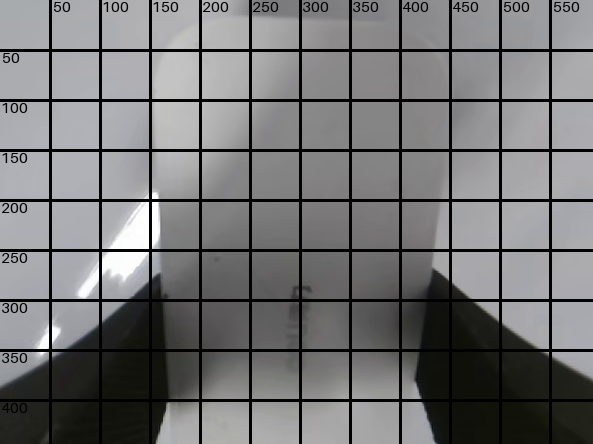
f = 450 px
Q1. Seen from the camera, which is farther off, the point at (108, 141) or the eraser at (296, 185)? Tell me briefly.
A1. The point at (108, 141) is deeper.

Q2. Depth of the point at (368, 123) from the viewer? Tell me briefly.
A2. The depth is 9.7 centimetres.

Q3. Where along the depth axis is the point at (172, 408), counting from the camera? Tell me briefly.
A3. Approximately 11.1 centimetres.

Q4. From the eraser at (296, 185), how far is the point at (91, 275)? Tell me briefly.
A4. Around 15.0 centimetres, point to point.

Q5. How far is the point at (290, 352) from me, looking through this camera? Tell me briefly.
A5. I'd estimate 10.9 centimetres.

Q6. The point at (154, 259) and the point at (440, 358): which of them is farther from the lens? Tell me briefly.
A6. The point at (154, 259) is deeper.

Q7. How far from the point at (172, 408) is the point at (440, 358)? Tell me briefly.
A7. My estimate is 6.4 centimetres.

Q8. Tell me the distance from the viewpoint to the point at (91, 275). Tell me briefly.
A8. That's 20.9 centimetres.

